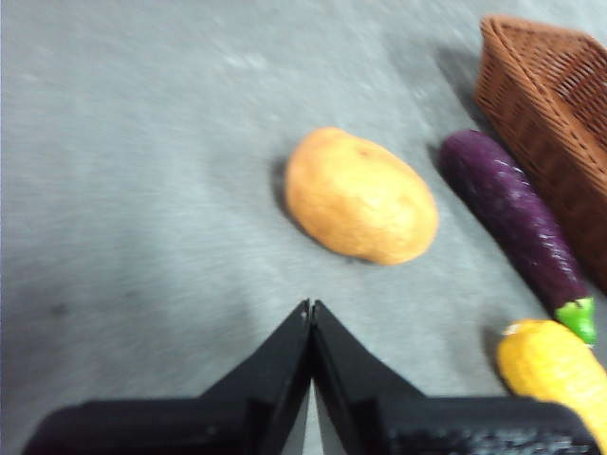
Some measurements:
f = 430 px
Along the viewing direction, how far away is the surface at x=219, y=390?
Options: 8 cm | 16 cm
8 cm
Range to the surface at x=233, y=128?
Options: 28 cm | 118 cm | 58 cm
28 cm
Judging by depth only, is the surface at x=50, y=31 nearer to the viewer than the surface at x=347, y=392?
Options: No | Yes
No
Can you tell how far the surface at x=112, y=42 is from the camera?
Options: 46 cm | 74 cm | 28 cm
28 cm
I want to know how far the surface at x=210, y=295 is from the camera.
Options: 21 cm | 11 cm
21 cm
